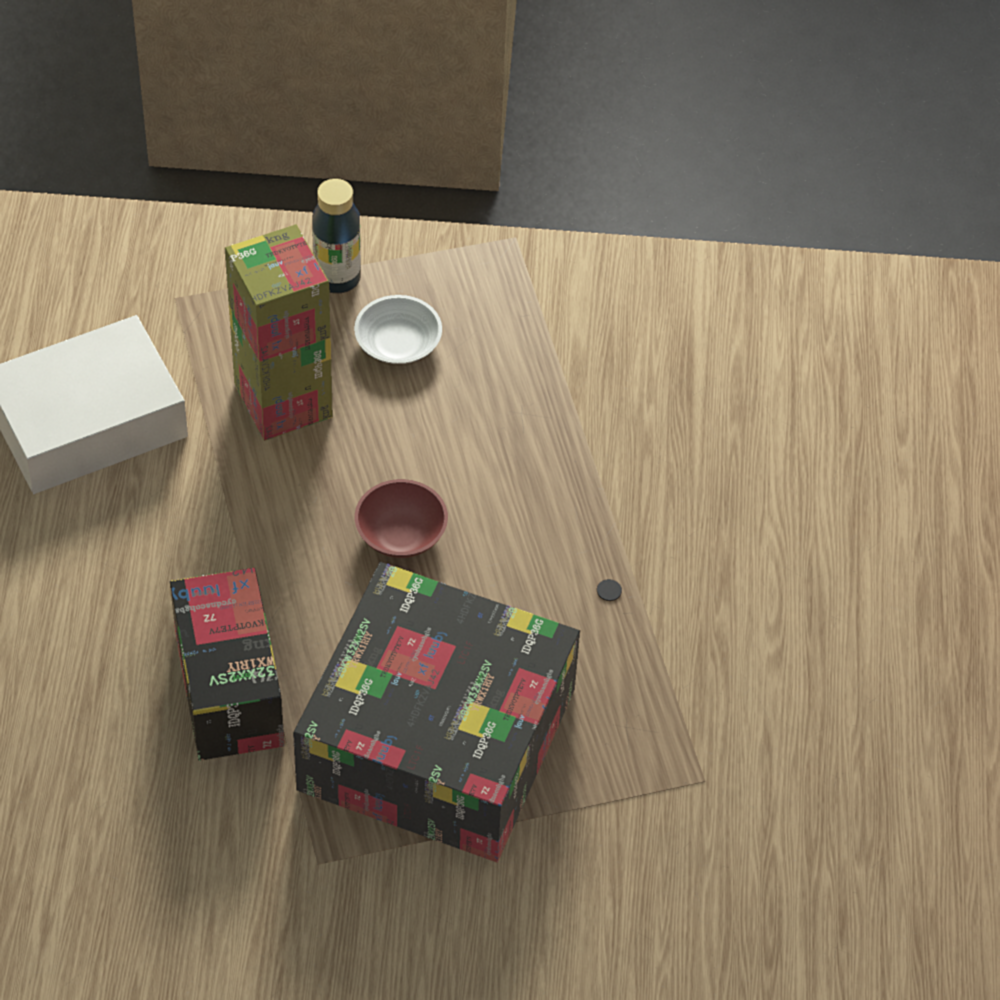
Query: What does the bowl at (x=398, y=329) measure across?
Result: 0.08 metres
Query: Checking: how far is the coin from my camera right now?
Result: 2.38 metres
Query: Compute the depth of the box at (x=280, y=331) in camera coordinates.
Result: 2.35 metres
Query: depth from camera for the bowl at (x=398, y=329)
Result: 2.53 metres
